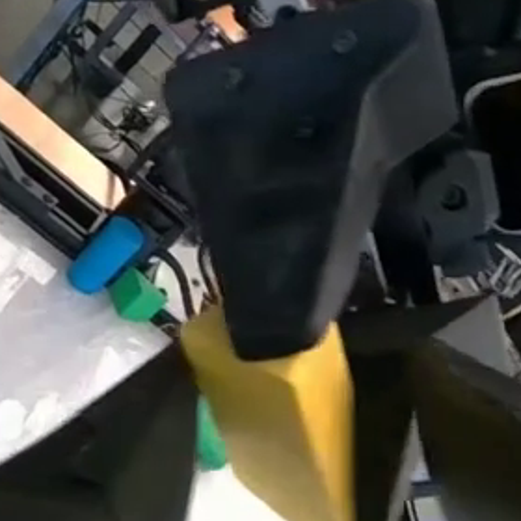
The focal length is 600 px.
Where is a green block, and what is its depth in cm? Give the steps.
Position in the image: (138, 298)
Edges: (116, 281), (153, 315)
Span in pixels = √((153 − 116)² + (315 − 281)²) = 50 px
True span ≈ 4.1 cm
Depth = focal length × true span / span in pixels = 600 × 4.1 / 50 = 49.2 cm
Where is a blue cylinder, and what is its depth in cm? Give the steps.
Position in the image: (114, 248)
Edges: (73, 286), (135, 224)
Span in pixels = √((135 − 73)² + (286 − 224)²) = 88 px
True span ≈ 6.7 cm
Depth = focal length × true span / span in pixels = 600 × 6.7 / 88 = 45.7 cm
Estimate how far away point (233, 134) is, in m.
0.124
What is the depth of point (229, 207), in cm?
10.7
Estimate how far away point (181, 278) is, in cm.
52.5
